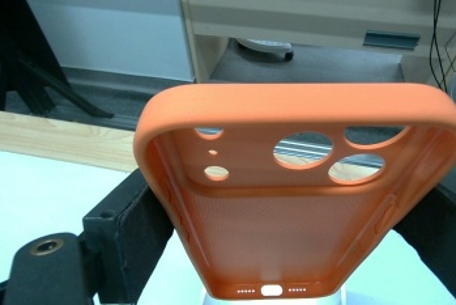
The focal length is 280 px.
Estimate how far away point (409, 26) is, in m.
1.135
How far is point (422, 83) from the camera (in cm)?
140.0
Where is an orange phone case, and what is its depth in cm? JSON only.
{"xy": [295, 216], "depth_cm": 9.4}
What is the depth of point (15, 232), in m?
0.326
